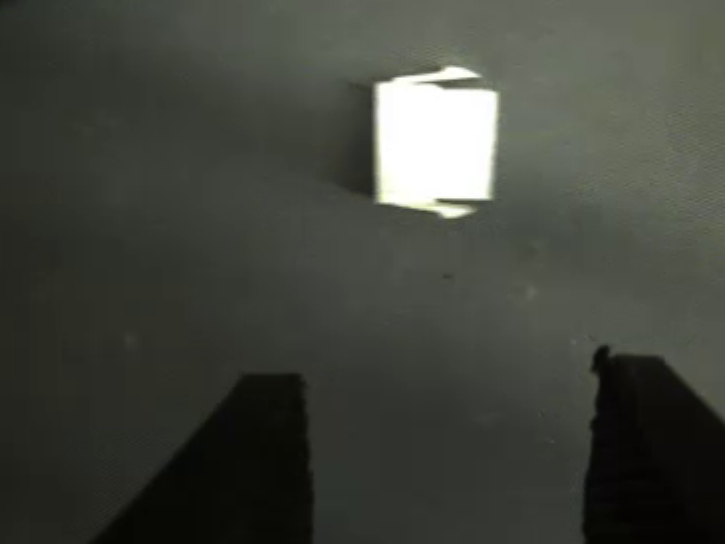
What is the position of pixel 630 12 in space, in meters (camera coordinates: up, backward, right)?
(0.047, -0.216, 0.049)

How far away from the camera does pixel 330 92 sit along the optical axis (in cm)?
21.5

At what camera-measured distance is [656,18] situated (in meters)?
0.217

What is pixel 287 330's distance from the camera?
22.4 centimetres

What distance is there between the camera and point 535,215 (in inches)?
8.73

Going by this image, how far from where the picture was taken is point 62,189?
0.712 feet

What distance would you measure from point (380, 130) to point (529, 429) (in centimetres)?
6.5

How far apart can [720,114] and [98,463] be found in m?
0.132

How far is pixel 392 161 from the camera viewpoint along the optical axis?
0.691 feet

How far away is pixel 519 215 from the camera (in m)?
0.222

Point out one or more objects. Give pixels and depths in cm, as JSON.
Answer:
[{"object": "terminal", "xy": [435, 143], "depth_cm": 21.1}]

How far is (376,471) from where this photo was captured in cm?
23.1

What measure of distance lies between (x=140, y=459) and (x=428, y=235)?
0.068m

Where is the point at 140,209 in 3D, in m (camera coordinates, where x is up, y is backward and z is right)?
(0.011, -0.218, -0.039)

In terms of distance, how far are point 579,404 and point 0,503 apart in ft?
0.359
